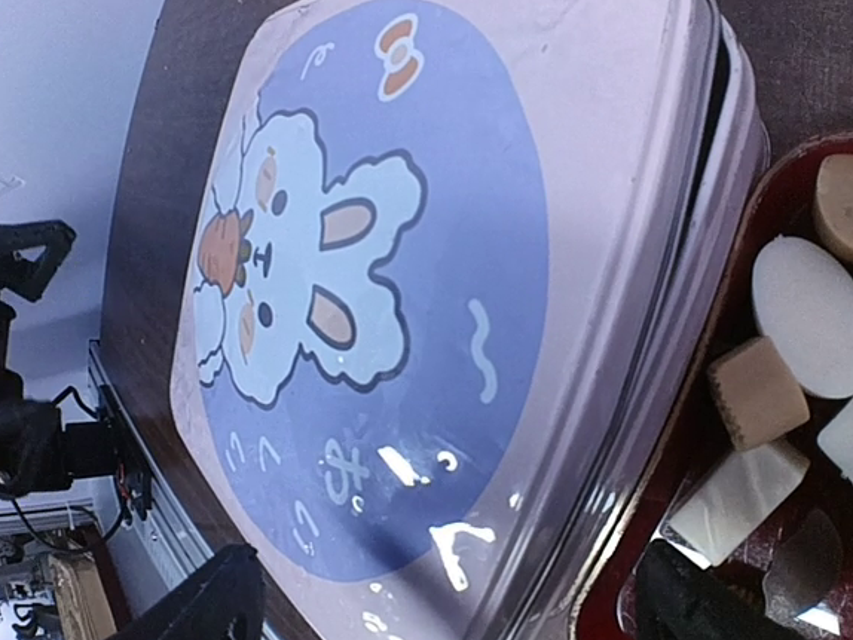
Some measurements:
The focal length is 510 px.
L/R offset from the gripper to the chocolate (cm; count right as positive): 8.0
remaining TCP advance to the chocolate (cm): 2.0
